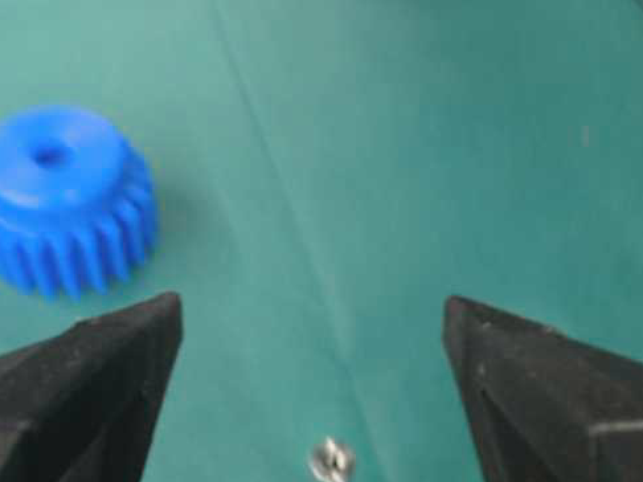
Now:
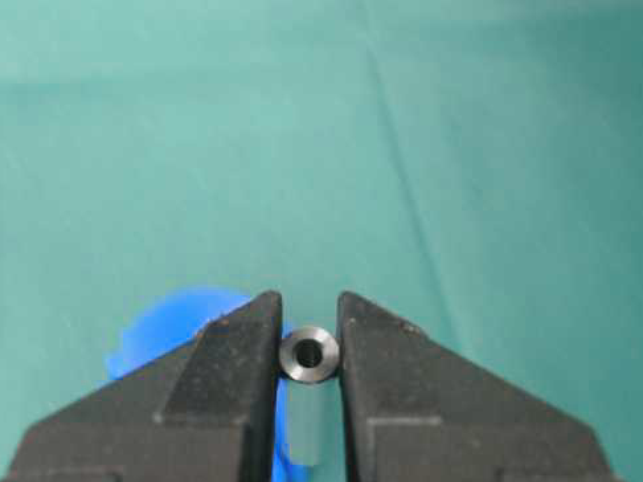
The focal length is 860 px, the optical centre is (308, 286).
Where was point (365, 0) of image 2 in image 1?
out of view
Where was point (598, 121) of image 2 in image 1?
[391, 4]
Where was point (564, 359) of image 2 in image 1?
[365, 164]
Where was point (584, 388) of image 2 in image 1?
[381, 182]
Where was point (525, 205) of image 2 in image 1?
[332, 64]
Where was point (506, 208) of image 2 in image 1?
[316, 67]
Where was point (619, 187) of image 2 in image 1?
[409, 47]
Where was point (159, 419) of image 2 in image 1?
on the gripper
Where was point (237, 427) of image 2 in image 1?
on the gripper
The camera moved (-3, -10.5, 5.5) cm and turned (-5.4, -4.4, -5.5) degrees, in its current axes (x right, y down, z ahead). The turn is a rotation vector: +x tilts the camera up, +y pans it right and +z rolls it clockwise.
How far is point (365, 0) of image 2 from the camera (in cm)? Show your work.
Same point in image 1: out of view, so can't triangulate
Depth ≈ 38.5 cm
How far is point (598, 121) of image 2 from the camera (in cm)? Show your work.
Same point in image 1: (391, 4)
Lens distortion: small
Without the rotation = (391, 4) rotated by (5.4, 4.4, 5.5) degrees = (495, -80)
Parallax in y = -80 - 121 = -201 px
Pixels from centre = -80 - 286 = -366 px
Depth = (focal length × move down - pixels from centre × move ahead) / parallax = (860 × (-10.5) - (-366) × 5.5) / (-201) = (-9030 - (-2013)) / (-201) = -7017 / (-201) = 34.9 cm
